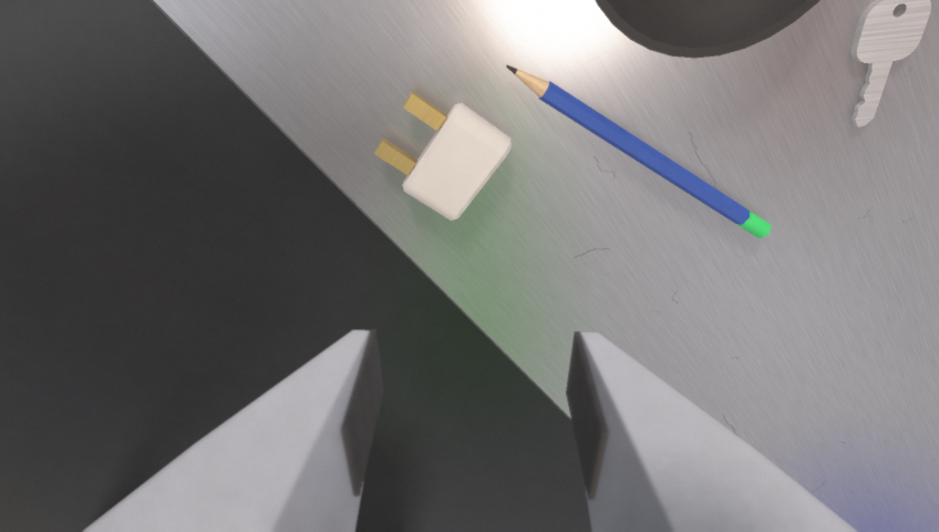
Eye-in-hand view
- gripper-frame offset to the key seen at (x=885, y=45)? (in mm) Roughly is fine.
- right 141 mm, up 48 mm and forward 109 mm
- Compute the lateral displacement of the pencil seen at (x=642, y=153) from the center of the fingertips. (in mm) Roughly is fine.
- right 64 mm
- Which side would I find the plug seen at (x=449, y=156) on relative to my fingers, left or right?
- left
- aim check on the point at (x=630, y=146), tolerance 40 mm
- no
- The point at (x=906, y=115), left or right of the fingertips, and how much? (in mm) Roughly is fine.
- right 162 mm
